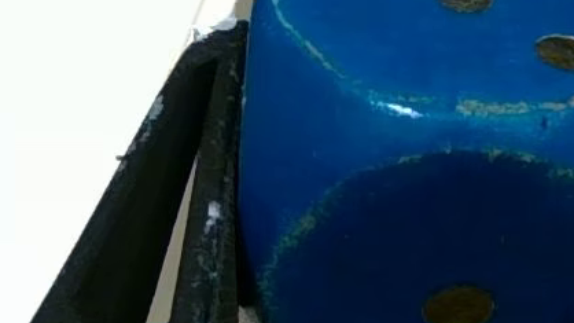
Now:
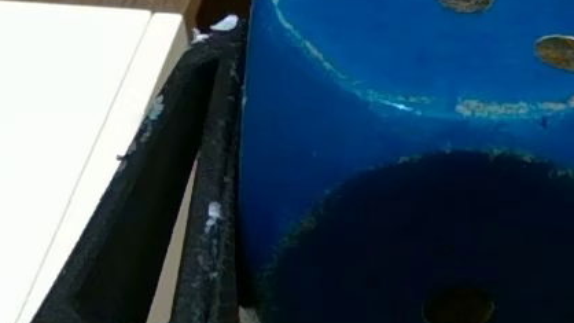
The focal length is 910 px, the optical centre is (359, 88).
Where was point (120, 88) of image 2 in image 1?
[198, 11]
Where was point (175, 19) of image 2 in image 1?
out of view
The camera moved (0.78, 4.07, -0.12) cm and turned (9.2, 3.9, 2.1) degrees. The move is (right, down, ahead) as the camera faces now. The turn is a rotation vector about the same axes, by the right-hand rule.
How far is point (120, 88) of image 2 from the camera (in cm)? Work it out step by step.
In image 1: (198, 11)
Lens distortion: small
Without the rotation = (198, 11) rotated by (-9.2, -3.9, -2.1) degrees = (133, 165)
Disparity in y = 165 - 88 = 77 px
Pixels from centre = 165 - 88 = 77 px
Depth = (focal length · move down - pixels from centre · move ahead) / disparity = (910 · 4.07 - 77 · (-0.12)) / 77 = (3703.7 - (-9.24)) / 77 = 3712.94 / 77 = 48.2 cm
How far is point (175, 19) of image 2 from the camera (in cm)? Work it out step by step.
In image 1: out of view, so can't triangulate
Depth by eye ≈ 53.0 cm
